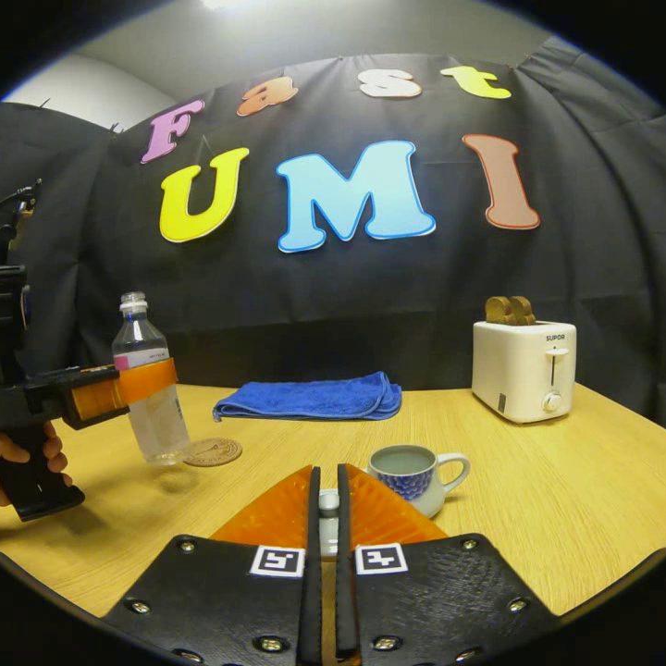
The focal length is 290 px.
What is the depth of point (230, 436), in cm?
43.2
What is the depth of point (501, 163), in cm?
50.5
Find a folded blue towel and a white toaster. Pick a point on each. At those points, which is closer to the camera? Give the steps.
Folded blue towel: pixel (310, 398), depth ≈ 56.4 cm
White toaster: pixel (524, 368), depth ≈ 34.9 cm
Compare the depths: 34.9 < 56.4
Answer: white toaster
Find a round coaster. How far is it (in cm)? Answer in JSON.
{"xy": [211, 451], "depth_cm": 36.2}
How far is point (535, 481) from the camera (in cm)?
22.0
